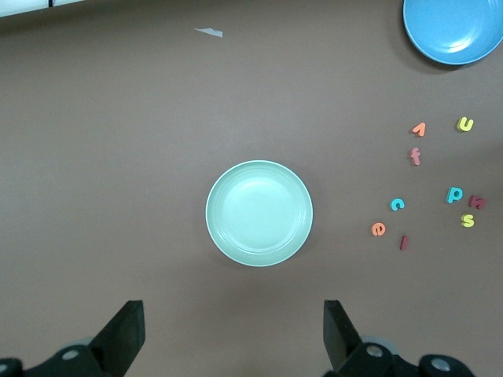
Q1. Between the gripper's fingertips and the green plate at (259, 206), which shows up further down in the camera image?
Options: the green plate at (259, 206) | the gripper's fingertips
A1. the gripper's fingertips

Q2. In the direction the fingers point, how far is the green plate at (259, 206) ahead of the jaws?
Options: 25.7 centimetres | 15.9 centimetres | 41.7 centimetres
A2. 41.7 centimetres

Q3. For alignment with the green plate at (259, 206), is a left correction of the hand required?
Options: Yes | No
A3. No

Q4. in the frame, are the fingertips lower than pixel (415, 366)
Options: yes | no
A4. no

